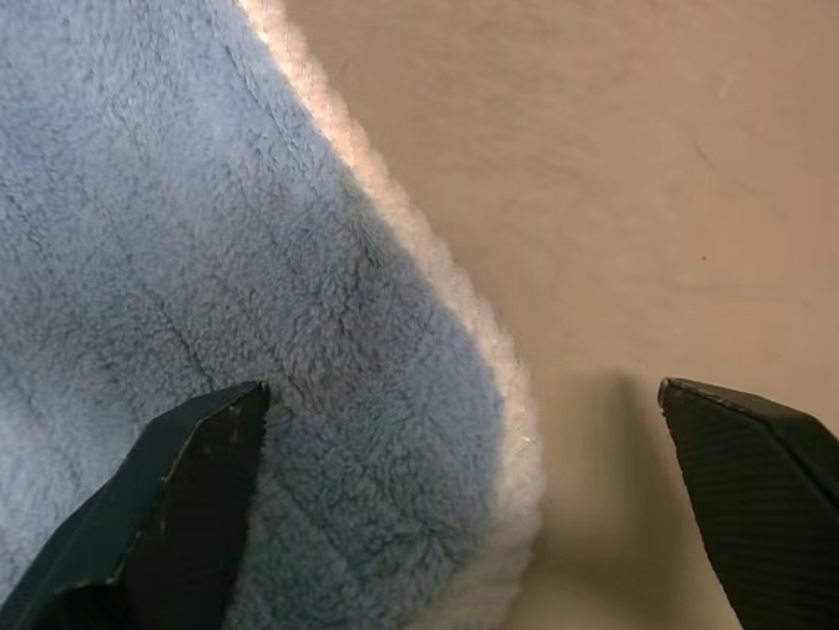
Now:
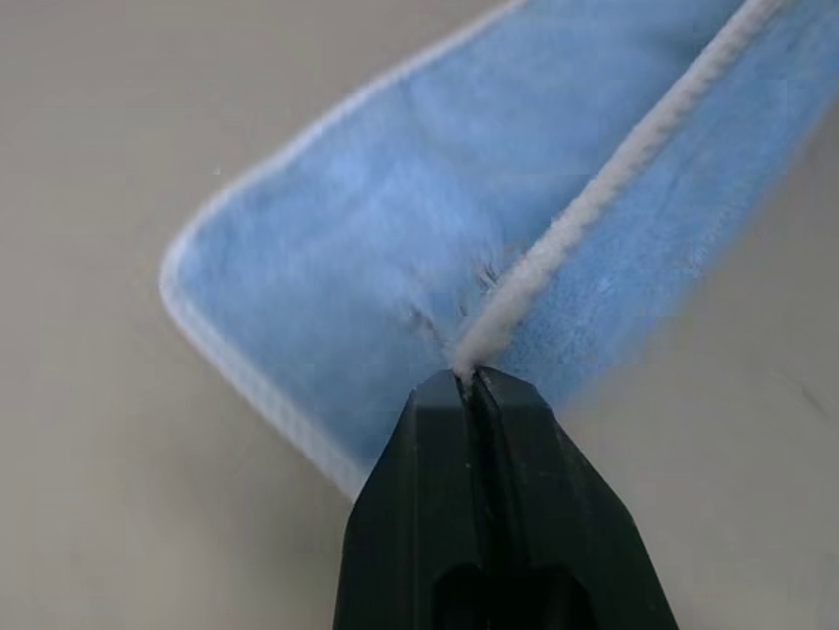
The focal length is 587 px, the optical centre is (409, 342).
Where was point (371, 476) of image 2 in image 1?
on the gripper
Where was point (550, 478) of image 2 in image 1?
on the gripper
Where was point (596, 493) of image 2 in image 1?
on the gripper
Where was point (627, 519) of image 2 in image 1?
on the gripper
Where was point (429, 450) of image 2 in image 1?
on the gripper
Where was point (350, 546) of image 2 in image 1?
on the gripper
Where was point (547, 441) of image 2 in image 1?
on the gripper
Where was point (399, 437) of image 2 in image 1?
on the gripper
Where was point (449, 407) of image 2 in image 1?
on the gripper
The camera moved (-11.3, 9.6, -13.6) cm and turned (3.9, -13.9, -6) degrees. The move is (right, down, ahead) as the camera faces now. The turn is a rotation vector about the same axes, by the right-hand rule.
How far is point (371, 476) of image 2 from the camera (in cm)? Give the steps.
In image 1: it moves with the camera, so can't triangulate
Estimated depth ≈ 7.3 cm
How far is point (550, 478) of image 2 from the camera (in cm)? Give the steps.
In image 1: it moves with the camera, so can't triangulate
Estimated depth ≈ 6.6 cm
